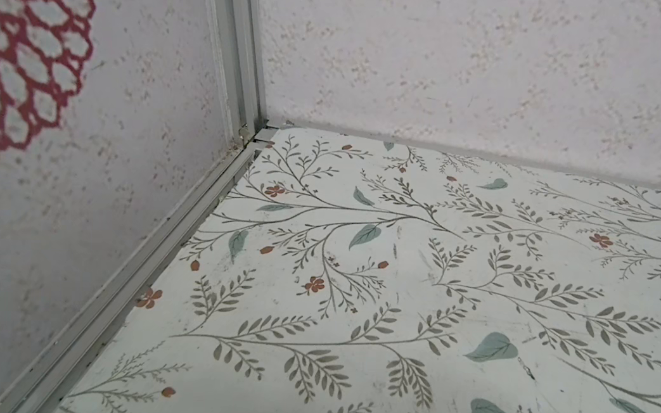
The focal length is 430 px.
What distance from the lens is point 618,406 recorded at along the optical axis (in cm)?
21.9

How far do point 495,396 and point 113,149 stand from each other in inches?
12.39

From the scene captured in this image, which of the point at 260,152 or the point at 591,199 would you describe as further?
the point at 260,152

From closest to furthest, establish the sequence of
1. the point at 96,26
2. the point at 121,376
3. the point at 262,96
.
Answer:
the point at 121,376 < the point at 96,26 < the point at 262,96

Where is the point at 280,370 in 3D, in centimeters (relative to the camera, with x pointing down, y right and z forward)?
(8.8, -2.9, 23.6)

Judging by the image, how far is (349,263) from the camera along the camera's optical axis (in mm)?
302

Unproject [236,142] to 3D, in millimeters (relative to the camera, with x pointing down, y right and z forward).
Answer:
(-65, -107, 496)

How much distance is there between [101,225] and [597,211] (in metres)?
0.400

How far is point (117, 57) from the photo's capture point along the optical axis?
0.333 m

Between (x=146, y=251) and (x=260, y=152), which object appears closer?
(x=146, y=251)

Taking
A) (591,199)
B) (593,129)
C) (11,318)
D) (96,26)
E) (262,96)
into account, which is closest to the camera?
(11,318)

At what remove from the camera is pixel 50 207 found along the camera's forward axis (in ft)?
0.965

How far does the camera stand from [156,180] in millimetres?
395

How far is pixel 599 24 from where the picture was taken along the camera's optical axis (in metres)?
0.367

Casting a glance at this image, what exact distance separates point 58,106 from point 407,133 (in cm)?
31.7

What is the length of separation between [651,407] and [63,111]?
0.392 meters

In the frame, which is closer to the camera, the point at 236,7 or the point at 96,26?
the point at 96,26

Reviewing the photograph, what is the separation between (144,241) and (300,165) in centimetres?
15.1

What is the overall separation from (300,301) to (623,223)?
0.265m

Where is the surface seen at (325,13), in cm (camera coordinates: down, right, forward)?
(-17.4, -0.5, 43.3)

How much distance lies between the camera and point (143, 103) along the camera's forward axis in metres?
0.366

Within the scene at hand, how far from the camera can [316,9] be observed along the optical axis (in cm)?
43.4

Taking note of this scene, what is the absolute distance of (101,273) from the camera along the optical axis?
1.124 feet
